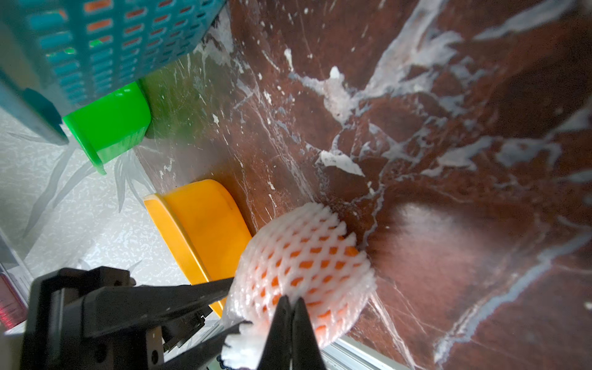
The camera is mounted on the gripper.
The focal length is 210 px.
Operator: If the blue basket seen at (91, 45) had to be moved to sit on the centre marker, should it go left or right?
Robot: right
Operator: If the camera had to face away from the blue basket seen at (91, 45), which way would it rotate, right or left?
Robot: right
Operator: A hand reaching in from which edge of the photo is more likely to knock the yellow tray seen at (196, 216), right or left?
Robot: left
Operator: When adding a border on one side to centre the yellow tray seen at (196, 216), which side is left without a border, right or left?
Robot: right
